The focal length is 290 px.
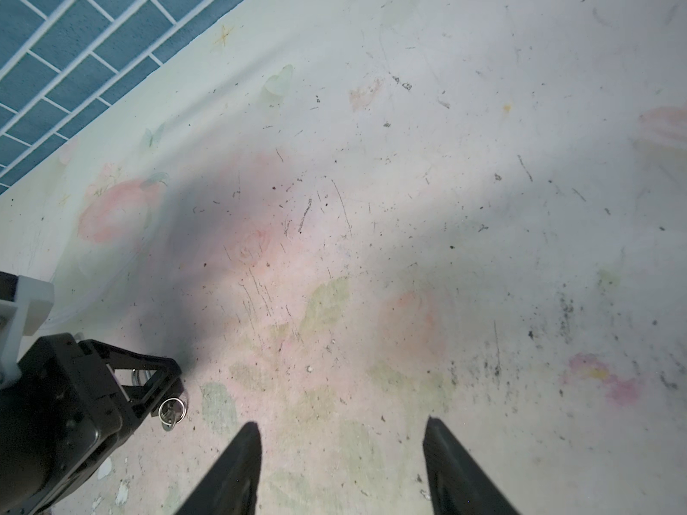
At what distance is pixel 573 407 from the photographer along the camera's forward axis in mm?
142

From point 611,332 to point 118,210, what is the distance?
0.478 m

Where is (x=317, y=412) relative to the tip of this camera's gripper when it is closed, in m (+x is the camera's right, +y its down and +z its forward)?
(-0.015, 0.044, 0.100)

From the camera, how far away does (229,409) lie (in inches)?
8.68

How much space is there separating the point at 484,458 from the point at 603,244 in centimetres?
12.2

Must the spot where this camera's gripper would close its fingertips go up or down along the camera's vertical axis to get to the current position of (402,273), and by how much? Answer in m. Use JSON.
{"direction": "up", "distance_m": 0.044}

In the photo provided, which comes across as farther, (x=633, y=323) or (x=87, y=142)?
(x=87, y=142)

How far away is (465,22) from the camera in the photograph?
0.739 ft

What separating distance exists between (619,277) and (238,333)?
247 mm

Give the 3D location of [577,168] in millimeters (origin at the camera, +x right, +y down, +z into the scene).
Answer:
(133, -47, 170)

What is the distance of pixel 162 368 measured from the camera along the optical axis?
0.758 ft

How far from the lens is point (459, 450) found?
77 mm

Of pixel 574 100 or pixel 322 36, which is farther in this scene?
pixel 322 36

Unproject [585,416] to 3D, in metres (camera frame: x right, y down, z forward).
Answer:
(0.117, 0.072, 0.139)

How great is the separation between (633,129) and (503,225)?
0.259 feet

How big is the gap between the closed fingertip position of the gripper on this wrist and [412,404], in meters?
0.094

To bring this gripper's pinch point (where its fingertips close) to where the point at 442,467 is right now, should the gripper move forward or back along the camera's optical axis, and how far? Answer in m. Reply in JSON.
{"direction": "back", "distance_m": 0.018}

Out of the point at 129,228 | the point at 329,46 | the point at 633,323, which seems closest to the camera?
the point at 633,323

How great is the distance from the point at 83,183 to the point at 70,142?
0.116 m

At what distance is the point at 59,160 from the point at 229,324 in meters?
0.487

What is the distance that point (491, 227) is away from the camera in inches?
7.06

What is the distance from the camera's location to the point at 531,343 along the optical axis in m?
0.156

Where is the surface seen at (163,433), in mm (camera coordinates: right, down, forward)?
(-156, 143, 241)

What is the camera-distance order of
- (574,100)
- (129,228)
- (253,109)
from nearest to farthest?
(574,100) < (253,109) < (129,228)

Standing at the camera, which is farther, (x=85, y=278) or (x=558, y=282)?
(x=85, y=278)

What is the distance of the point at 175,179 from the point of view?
32.7 cm

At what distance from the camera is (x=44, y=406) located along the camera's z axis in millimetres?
154
